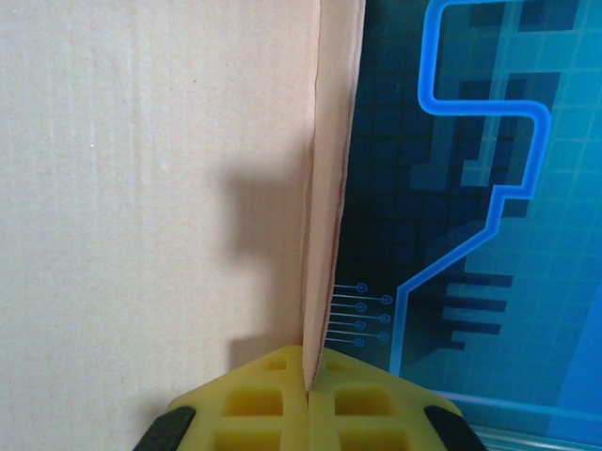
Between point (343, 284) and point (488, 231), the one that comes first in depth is point (488, 231).
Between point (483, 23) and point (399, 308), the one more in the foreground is point (483, 23).
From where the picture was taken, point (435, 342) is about 59cm away.
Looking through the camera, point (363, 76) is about 44cm away.
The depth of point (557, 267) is 49cm.
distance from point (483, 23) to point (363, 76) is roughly 14cm
